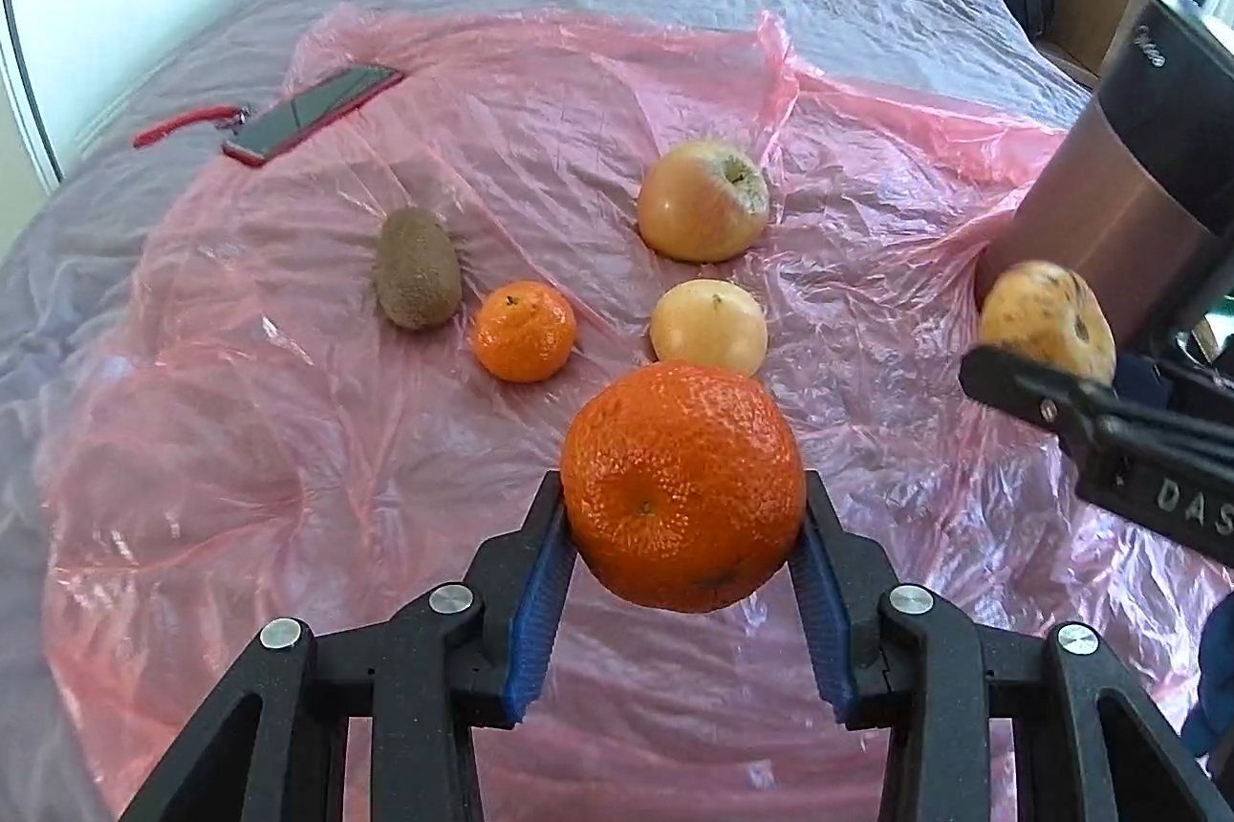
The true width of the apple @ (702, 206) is 7.1 centimeters.
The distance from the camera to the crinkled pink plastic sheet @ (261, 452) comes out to 19.5 centimeters.
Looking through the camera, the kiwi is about 25.5 centimeters away.
